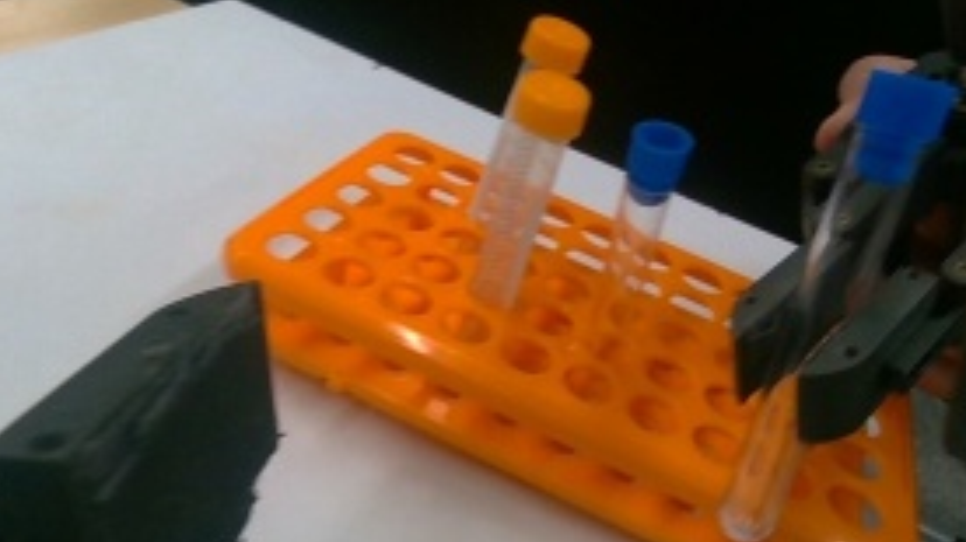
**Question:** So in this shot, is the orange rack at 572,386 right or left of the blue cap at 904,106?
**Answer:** left

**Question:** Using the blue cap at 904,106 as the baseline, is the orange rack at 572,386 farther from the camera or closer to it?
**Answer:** farther

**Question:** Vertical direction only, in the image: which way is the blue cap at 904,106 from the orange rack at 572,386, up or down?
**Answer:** up

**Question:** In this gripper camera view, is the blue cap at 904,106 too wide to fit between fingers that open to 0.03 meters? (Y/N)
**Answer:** N

